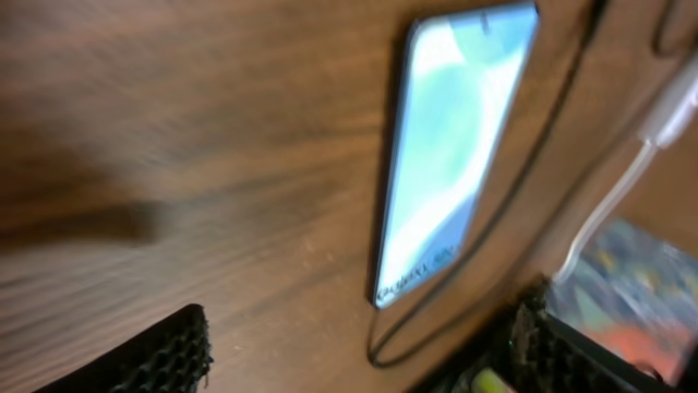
The separation between the fingertips and the phone measures 108mm.
